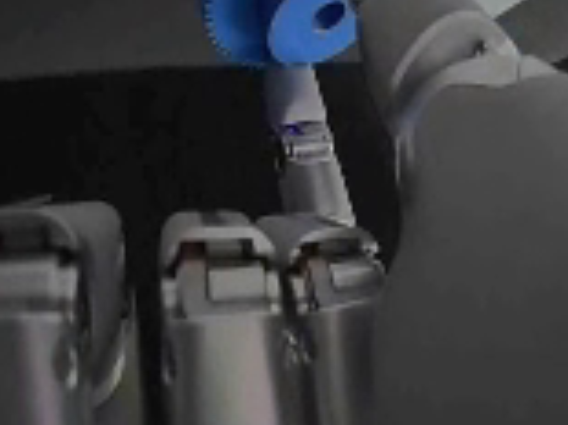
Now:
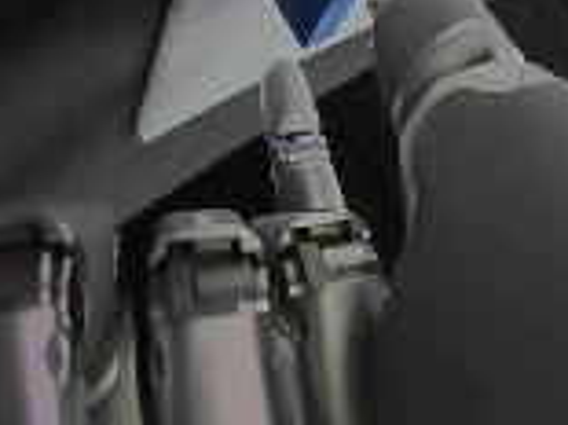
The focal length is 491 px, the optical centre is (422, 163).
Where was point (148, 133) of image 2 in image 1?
out of view
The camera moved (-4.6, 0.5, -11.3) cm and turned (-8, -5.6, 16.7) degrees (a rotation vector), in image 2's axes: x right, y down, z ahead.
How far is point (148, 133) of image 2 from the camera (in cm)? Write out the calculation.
Match in image 1: out of view, so can't triangulate
Estimated depth ~ 17.9 cm
